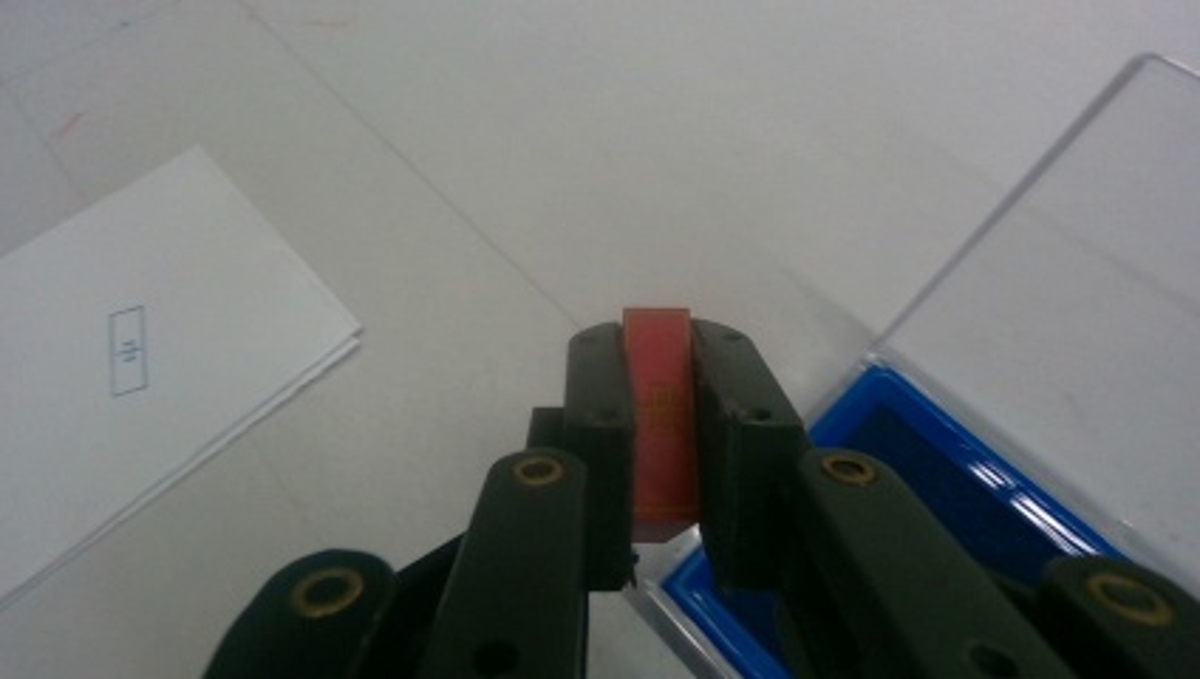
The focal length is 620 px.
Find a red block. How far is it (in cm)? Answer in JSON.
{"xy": [660, 422], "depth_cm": 9.4}
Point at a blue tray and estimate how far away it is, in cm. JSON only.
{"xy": [977, 496], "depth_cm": 14.7}
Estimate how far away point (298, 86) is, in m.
0.236
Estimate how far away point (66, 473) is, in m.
0.168
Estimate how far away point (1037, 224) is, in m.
0.202
